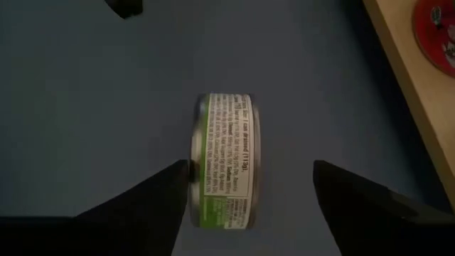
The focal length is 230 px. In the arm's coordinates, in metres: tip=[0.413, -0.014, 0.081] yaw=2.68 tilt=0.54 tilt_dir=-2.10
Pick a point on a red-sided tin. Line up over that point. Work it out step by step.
Red-sided tin: pixel (434, 21)
Spot straight below the gripper: (251, 169)
Error right in the picture ≈ 0.132 m
Error up in the picture ≈ 0.103 m
Picture right, in the arm's axes = (cos(yaw), sin(yaw)) = (cos(2.68), sin(2.68)) = (-0.895, 0.445)
Picture up, in the arm's axes = (-sin(yaw), cos(yaw)) = (-0.445, -0.895)
Move = error right × picture right + error up × picture up = 0.132 × (-0.895, 0.445) + 0.103 × (-0.445, -0.895) = (-0.164, -0.033) m
Goal = tip + move = (0.413, -0.014) + (-0.164, -0.033) = (0.249, -0.047) m
Length of the move = √((-0.164)² + (-0.033)²) = 0.167 m
Already lined up (within 0.02 m)? 0.167 ≥ 0.02, so no
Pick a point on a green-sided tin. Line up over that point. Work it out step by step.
Green-sided tin: pixel (226, 135)
Spot straight below the gripper: (251, 169)
Error right in the picture ≈ -0.012 m
Error up in the picture ≈ 0.017 m
Picture right, in the arm's axes = (cos(yaw), sin(yaw)) = (cos(2.68), sin(2.68)) = (-0.895, 0.445)
Picture up, in the arm's axes = (-sin(yaw), cos(yaw)) = (-0.445, -0.895)
Move = error right × picture right + error up × picture up = -0.012 × (-0.895, 0.445) + 0.017 × (-0.445, -0.895) = (0.003, -0.021) m
Goal = tip + move = (0.413, -0.014) + (0.003, -0.021) = (0.416, -0.035) m
Length of the move = √(0.003² + (-0.021)²) = 0.021 m
Already lined up (within 0.02 m)? 0.021 ≥ 0.02, so no
